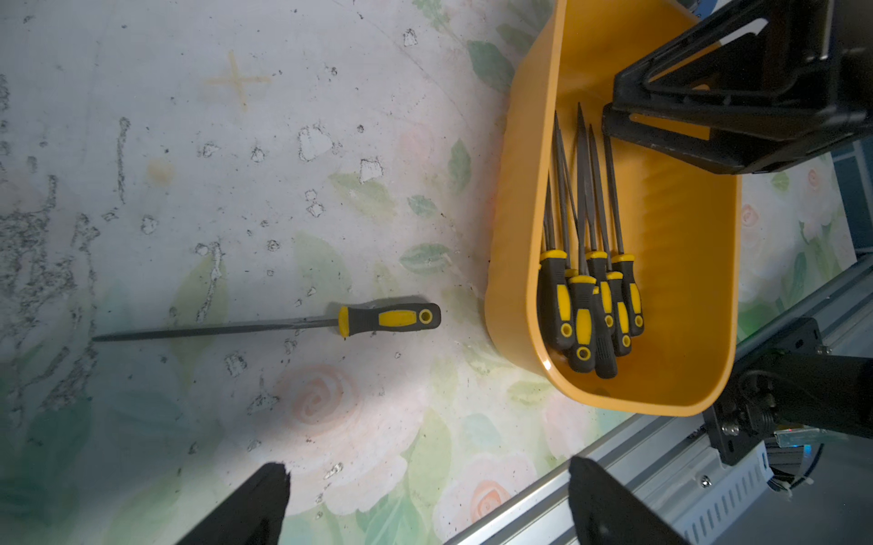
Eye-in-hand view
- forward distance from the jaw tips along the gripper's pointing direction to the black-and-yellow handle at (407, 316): 87 millimeters
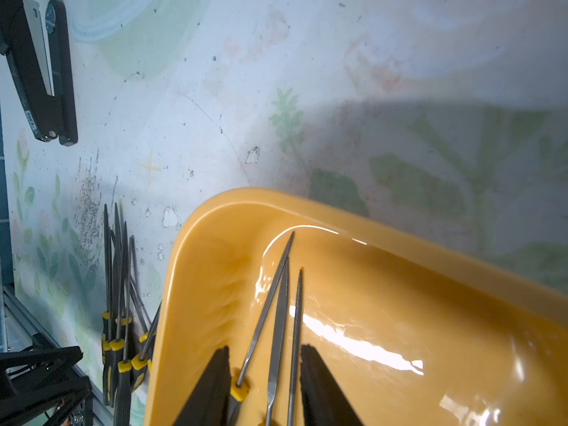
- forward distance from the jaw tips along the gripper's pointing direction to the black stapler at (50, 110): 231 millimeters
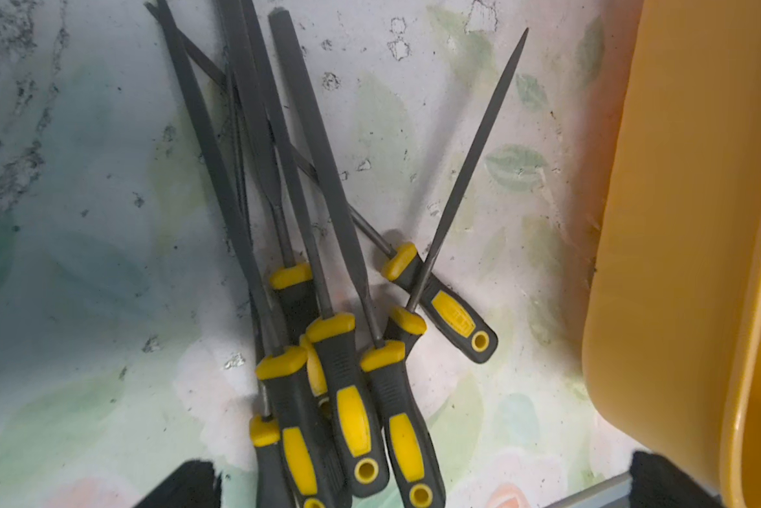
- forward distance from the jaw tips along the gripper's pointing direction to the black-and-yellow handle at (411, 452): 38 millimeters
